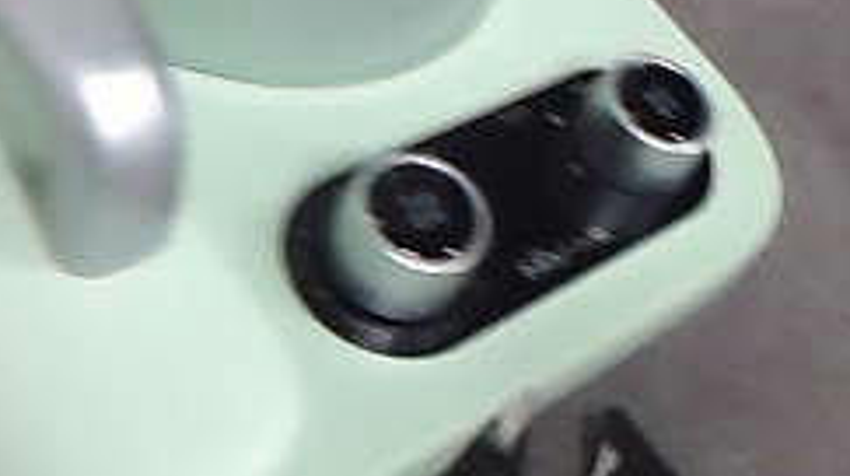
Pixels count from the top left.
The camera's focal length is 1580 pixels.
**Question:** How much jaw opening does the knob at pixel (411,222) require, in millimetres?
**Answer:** roughly 35 millimetres

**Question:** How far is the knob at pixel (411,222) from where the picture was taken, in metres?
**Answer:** About 0.351 metres.

